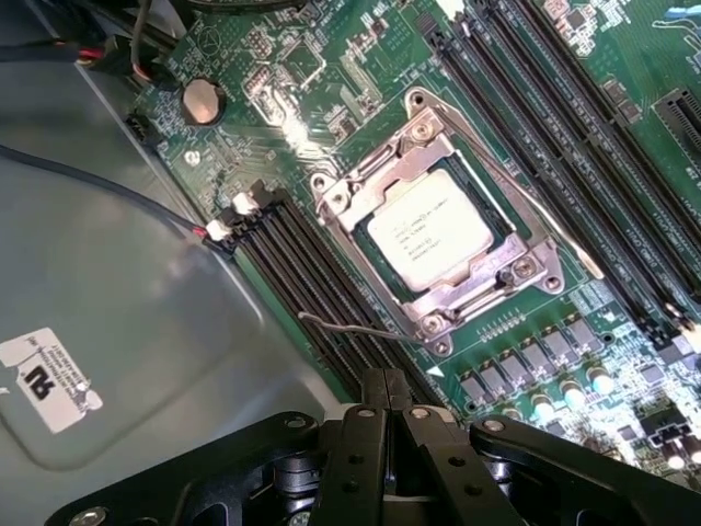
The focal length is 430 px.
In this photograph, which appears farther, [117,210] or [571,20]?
[117,210]

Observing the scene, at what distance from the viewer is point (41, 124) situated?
18.0 centimetres

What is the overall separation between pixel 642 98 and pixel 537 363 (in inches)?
4.33

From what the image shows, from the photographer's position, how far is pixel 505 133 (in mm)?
171

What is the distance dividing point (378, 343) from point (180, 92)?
0.159m

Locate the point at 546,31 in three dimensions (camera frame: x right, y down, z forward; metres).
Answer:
(0.073, -0.088, 0.159)

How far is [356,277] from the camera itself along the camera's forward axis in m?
0.208

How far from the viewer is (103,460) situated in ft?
0.416

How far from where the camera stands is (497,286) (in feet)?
0.601

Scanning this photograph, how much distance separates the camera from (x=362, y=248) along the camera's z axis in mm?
202

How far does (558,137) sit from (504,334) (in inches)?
3.36

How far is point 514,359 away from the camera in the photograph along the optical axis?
186 mm

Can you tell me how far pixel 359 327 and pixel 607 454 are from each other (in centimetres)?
12.5

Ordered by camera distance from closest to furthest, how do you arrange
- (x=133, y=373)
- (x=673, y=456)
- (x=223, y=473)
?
1. (x=223, y=473)
2. (x=133, y=373)
3. (x=673, y=456)

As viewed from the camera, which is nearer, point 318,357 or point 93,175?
point 93,175

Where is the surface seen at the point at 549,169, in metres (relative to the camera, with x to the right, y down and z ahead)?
(0.079, -0.039, 0.169)

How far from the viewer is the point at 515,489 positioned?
0.098 meters

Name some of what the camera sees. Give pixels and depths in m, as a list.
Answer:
- cpu (428, 228): 0.184 m
- motherboard (360, 45): 0.183 m
